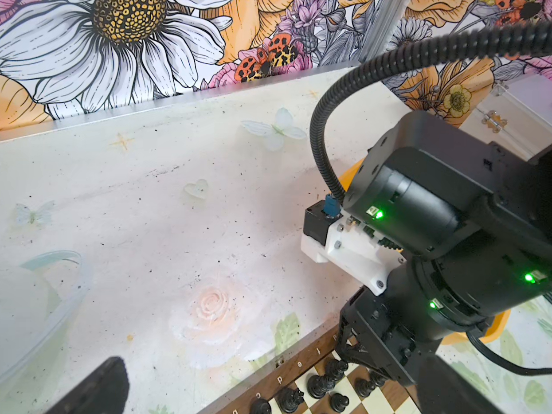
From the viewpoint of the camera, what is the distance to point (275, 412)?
289 millimetres

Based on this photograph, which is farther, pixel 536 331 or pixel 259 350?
pixel 536 331

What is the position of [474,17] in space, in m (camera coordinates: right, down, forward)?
(0.388, -0.348, 0.584)

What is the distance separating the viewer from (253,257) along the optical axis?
391 millimetres

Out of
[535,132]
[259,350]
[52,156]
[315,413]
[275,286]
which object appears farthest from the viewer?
[535,132]

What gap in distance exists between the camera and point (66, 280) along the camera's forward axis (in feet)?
1.074

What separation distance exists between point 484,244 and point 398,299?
0.079 m

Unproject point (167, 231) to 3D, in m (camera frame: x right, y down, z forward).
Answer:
(-0.140, 0.029, 0.385)

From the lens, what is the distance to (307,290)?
0.382m

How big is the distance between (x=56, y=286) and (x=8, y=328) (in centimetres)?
5.0

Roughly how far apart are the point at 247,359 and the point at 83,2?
45.5 cm

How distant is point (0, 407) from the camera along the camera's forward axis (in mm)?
261

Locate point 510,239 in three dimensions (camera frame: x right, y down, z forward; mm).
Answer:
(115, 15, 147)

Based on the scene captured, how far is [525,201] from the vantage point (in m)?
0.150

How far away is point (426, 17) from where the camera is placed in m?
0.653

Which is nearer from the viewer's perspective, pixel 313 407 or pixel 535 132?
pixel 313 407

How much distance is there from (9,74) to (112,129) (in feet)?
0.433

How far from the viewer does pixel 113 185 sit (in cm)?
40.6

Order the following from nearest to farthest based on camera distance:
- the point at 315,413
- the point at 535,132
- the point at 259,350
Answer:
the point at 315,413
the point at 259,350
the point at 535,132

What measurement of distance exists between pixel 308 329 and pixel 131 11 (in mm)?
463

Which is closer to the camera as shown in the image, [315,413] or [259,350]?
[315,413]

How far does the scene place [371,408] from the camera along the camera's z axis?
30.9cm

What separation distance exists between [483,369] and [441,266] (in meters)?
0.276
